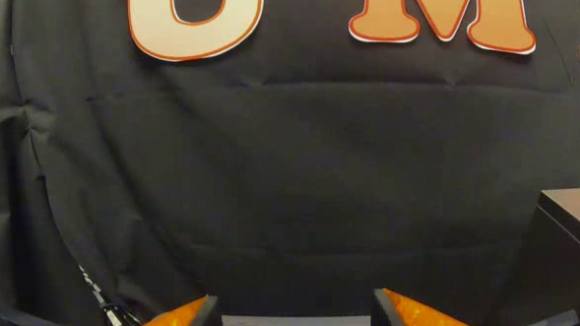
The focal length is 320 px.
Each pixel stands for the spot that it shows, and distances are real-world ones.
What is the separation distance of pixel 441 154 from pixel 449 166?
0.034m

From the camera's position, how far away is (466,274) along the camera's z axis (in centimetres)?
60.1

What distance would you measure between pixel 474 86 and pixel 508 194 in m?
0.261

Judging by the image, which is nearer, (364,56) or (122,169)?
(364,56)

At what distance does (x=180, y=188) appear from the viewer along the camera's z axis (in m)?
0.629

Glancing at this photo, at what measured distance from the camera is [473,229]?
562 mm

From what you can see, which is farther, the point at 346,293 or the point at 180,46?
the point at 346,293

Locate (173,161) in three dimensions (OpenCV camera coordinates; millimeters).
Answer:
(-233, -5, 609)

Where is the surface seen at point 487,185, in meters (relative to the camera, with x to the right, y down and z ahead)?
(0.382, 0.049, 0.526)

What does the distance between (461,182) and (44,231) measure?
92.3 cm

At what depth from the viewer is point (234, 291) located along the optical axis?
27.98 inches

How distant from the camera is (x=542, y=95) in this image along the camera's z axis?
44.5 centimetres

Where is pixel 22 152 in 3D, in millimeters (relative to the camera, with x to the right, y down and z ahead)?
(-602, -30, 518)

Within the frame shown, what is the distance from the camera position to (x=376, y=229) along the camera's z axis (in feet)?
1.946

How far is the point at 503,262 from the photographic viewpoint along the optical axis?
57.7cm

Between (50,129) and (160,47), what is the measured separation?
0.329m

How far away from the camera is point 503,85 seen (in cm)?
45.6

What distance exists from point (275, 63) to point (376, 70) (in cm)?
16.9

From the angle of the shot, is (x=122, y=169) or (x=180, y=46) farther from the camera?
(x=122, y=169)

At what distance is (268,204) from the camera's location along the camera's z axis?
0.608 m
